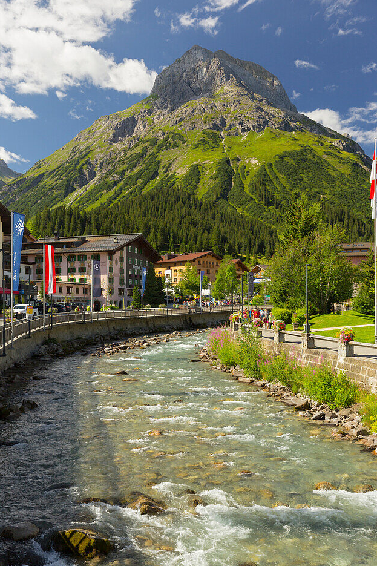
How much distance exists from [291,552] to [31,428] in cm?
1111

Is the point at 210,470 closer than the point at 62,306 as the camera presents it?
Yes

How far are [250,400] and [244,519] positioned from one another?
1114cm

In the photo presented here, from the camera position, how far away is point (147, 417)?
17.0m

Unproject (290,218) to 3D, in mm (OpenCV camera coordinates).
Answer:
(16505, -10289, 69677)

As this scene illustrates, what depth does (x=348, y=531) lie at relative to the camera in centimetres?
854

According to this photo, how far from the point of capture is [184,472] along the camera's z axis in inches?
449

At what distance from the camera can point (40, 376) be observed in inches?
1055

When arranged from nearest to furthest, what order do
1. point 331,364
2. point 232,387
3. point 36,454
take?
point 36,454, point 331,364, point 232,387

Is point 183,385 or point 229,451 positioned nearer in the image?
point 229,451

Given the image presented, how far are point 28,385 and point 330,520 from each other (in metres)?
18.9

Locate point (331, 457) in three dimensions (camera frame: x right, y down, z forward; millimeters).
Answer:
(4193, 5145, 12510)

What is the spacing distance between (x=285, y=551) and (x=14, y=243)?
1061 inches

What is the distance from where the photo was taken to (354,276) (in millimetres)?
62234

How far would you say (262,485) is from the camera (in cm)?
1063

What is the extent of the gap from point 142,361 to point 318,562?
27012 millimetres

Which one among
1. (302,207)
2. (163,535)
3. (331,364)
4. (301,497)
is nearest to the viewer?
(163,535)

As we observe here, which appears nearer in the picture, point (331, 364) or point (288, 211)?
point (331, 364)

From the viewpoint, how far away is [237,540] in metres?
8.20

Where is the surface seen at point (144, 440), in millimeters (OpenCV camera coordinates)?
(-1449, 5244, 14092)

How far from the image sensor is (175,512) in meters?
9.22

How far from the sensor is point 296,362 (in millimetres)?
21944

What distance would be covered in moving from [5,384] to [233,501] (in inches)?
659
